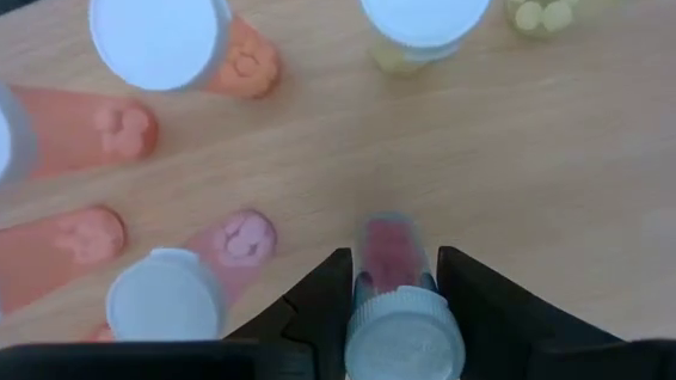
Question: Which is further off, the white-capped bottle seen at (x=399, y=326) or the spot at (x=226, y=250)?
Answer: The spot at (x=226, y=250).

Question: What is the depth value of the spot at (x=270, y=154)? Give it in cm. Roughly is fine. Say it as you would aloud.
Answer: Fifteen centimetres.

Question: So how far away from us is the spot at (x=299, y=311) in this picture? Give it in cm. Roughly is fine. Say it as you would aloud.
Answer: Seven centimetres.

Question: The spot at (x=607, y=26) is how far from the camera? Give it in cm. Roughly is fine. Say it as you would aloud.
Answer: Thirteen centimetres.

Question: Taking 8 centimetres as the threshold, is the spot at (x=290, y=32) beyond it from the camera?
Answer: Yes.

